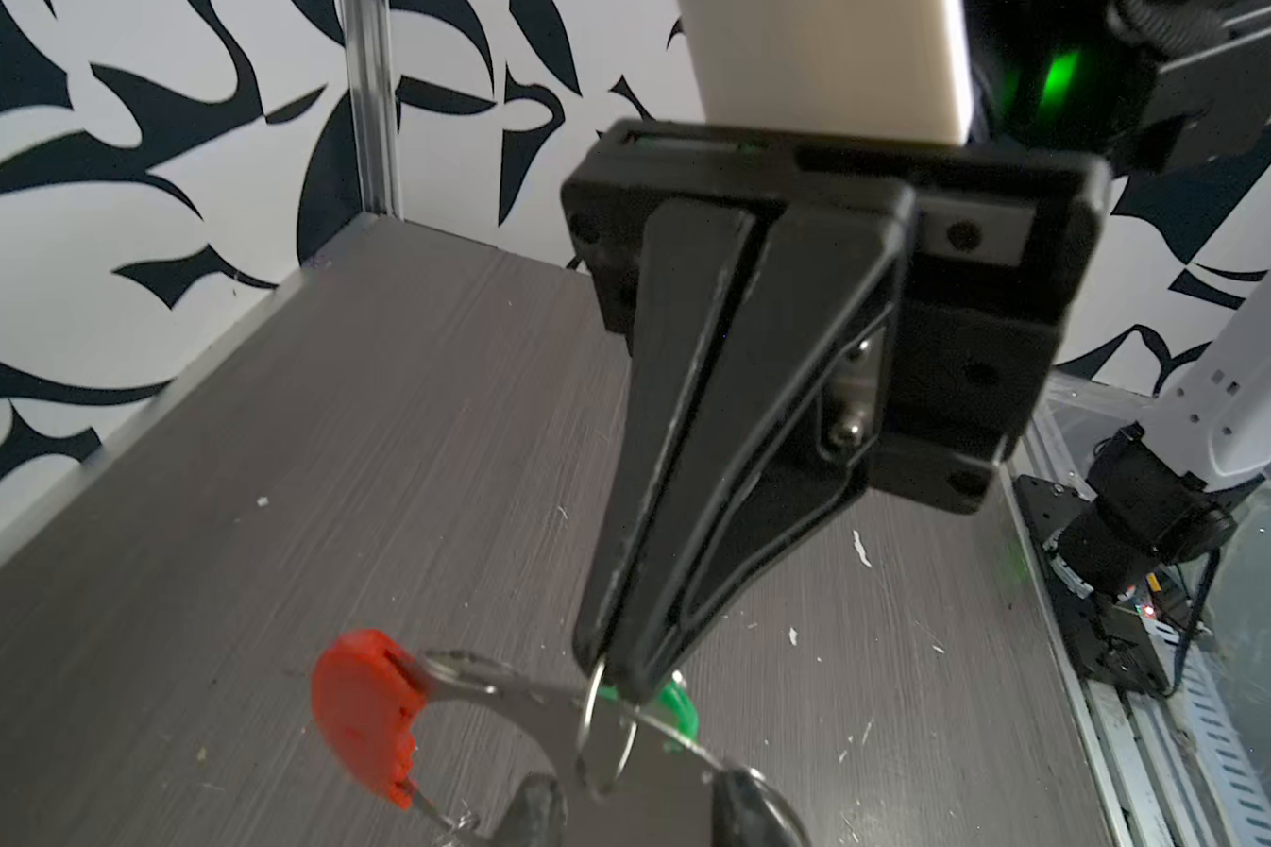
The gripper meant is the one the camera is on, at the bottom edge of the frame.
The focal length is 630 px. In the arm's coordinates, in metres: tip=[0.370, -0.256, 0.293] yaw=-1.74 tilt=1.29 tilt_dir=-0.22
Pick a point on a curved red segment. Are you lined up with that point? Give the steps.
Curved red segment: pixel (368, 700)
Where the gripper would land if lowered vertically: below the image
Error right in the image ≈ -0.047 m
Error up in the image ≈ 0.023 m
Image right, in the arm's axes = (cos(yaw), sin(yaw)) = (cos(-1.74), sin(-1.74)) = (-0.168, -0.986)
Image up, in the arm's axes = (-sin(yaw), cos(yaw)) = (0.986, -0.168)
Move = error right * image right + error up * image up = -0.047 * (-0.168, -0.986) + 0.023 * (0.986, -0.168) = (0.031, 0.042) m
Goal = tip + move = (0.370, -0.256) + (0.031, 0.042) = (0.401, -0.214) m
Length of the move = sqrt(0.031^2 + 0.042^2) = 0.052 m
Lined up (within 0.02 m)? 0.052 >= 0.02, so no
